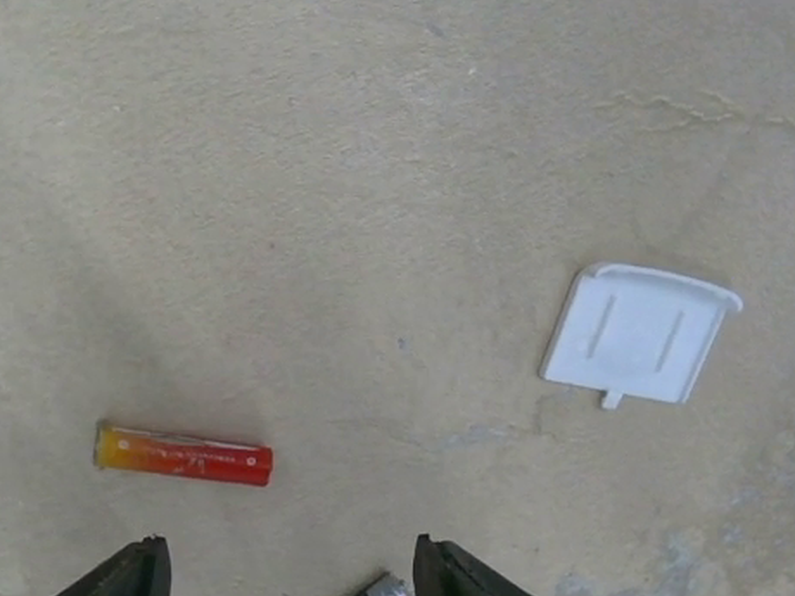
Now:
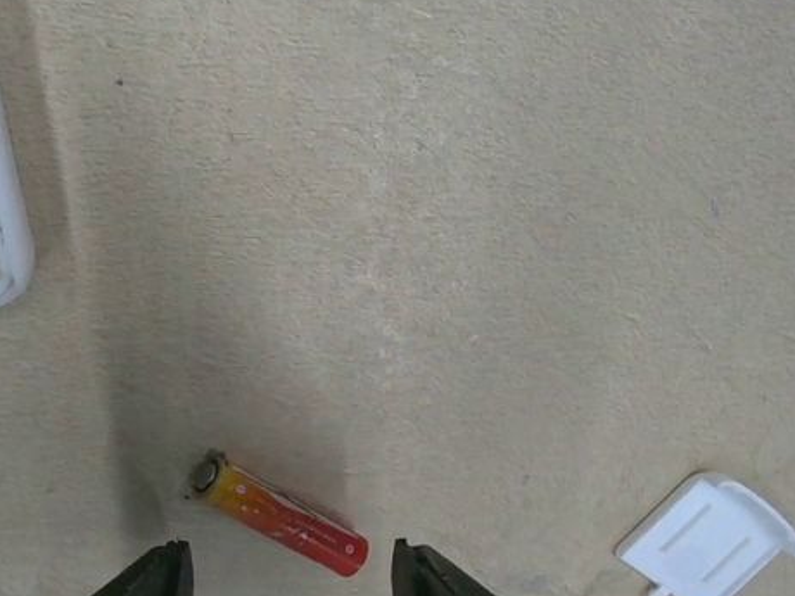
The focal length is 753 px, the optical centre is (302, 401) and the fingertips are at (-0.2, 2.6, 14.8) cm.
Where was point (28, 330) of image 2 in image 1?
out of view
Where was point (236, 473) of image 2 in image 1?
[119, 433]
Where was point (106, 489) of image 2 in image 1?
[33, 485]
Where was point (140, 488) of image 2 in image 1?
[59, 474]
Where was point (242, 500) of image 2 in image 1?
[134, 453]
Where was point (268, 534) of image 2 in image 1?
[177, 474]
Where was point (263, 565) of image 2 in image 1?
[202, 502]
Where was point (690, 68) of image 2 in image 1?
out of view
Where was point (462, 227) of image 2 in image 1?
[199, 154]
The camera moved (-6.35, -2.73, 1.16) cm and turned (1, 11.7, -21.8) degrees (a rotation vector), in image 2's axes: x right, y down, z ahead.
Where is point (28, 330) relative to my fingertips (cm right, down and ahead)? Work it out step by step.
In image 1: out of view, so can't triangulate
Depth: about 13.3 cm
Right of the camera = (x - centre x) * depth / focal length = (28 - 302) * 13.3 / 753 = -4.8 cm
Down from the camera = (y - centre y) * depth / focal length = (330 - 401) * 13.3 / 753 = -1.3 cm
From the fingertips = (right, down, depth) - fingertips = (-4.8, -1.3, 13.3) - (-0.2, 2.6, 14.8) = (-4.6, -3.9, -1.5) cm
Between the fingers? no
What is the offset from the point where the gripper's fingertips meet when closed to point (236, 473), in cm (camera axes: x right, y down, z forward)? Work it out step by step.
In image 1: (119, 433)
Lens distortion: small
With the camera's turn undone = (119, 433) rotated by (-1, -11.7, 21.8) degrees = (-52, 343)
Disparity in x = -52 - 236 = -288 px
Pixels from centre = -52 - 302 = -354 px
Depth = (focal length * move right - pixels from centre * move ahead) / disparity = (753 * (-6.35) - (-354) * 1.16) / (-288) = (-4781.55 - (-410.64)) / (-288) = -4370.91 / (-288) = 15.2 cm
Right of the camera = (x - centre x) * depth / focal length = (236 - 302) * 15.2 / 753 = -1.3 cm
Down from the camera = (y - centre y) * depth / focal length = (473 - 401) * 15.2 / 753 = 1.5 cm
From the fingertips = (right, down, depth) - fingertips = (-1.3, 1.5, 15.2) - (-0.2, 2.6, 14.8) = (-1.1, -1.1, 0.4) cm
Between the fingers? maybe
